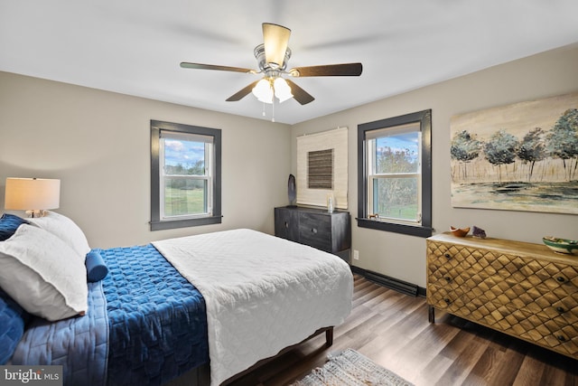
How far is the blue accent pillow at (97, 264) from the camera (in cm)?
163.6
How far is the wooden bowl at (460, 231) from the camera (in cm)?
248.2
